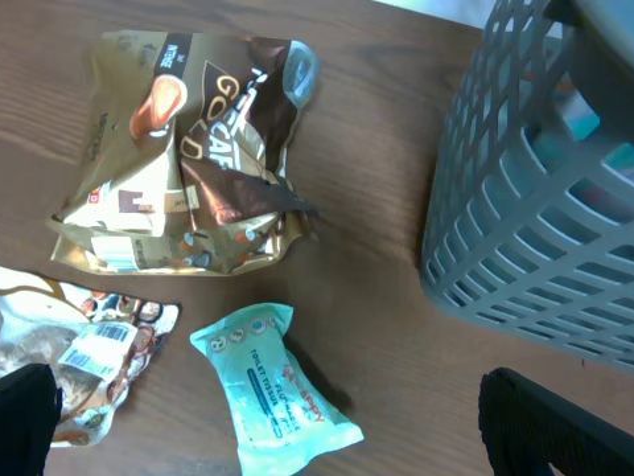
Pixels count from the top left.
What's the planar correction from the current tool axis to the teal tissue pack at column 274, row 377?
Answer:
Right 0.1 inches / down 5.5 inches.
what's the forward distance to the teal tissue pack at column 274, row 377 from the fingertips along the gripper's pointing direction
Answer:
Around 5.9 inches.
